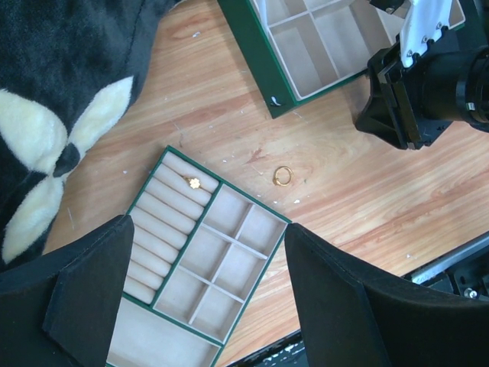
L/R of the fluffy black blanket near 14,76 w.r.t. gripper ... left
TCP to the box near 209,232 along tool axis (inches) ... 4.1
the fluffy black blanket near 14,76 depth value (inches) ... 7.3
